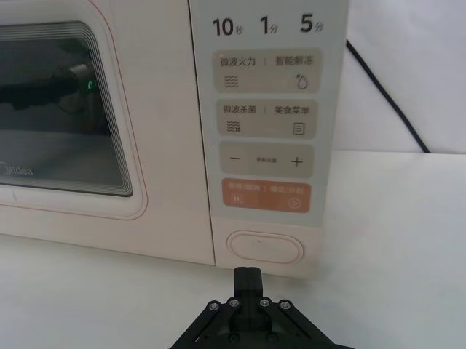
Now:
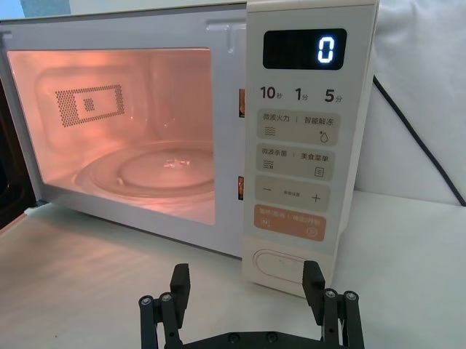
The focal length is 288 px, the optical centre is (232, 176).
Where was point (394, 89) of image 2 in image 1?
[354, 35]
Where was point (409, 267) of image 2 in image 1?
[389, 223]
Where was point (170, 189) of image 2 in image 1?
hidden
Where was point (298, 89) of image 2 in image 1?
[265, 18]
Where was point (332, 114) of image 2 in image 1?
[311, 49]
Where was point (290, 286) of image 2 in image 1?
[273, 268]
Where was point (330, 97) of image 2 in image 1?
[308, 25]
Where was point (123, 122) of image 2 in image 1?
hidden
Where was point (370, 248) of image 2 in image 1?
[347, 208]
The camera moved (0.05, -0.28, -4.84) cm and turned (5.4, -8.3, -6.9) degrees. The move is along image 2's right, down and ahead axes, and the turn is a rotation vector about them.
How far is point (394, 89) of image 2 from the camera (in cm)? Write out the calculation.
Match in image 1: (354, 35)
Lens distortion: small
With the camera's turn undone = (354, 35) rotated by (-5.4, 8.3, 6.9) degrees = (416, 76)
Shift in x = 416 - 394 = 22 px
Pixels from centre = 416 - 232 = 184 px
Depth = (focal length · move right - pixels from centre · move ahead) / shift = (288 · 0.05 - 184 · (-4.84)) / 22 = (14.4 - (-890.56)) / 22 = 904.96 / 22 = 41.1 cm
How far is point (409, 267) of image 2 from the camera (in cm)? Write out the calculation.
Match in image 1: (389, 223)
Lens distortion: small
With the camera's turn undone = (389, 223) rotated by (-5.4, 8.3, 6.9) degrees = (443, 281)
Shift in x = 443 - 409 = 34 px
Pixels from centre = 443 - 232 = 211 px
Depth = (focal length · move right - pixels from centre · move ahead) / shift = (288 · 0.05 - 211 · (-4.84)) / 34 = (14.4 - (-1021.24)) / 34 = 1035.64 / 34 = 30.5 cm
